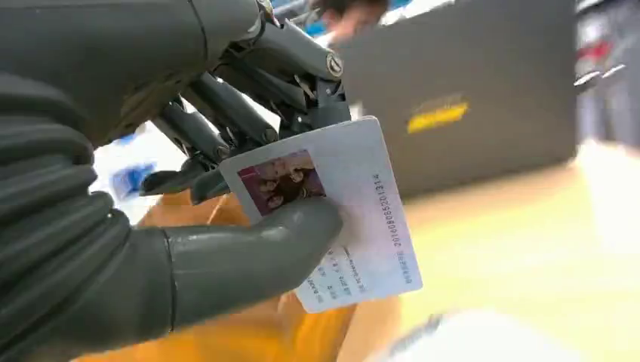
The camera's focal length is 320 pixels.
viewer distance to the spot at [350, 72]:
41.0 centimeters.
the spot at [454, 113] compared to the spot at [120, 157], nearer:
The spot at [454, 113].
the spot at [390, 126] depth (from camera):
43.6 centimeters.
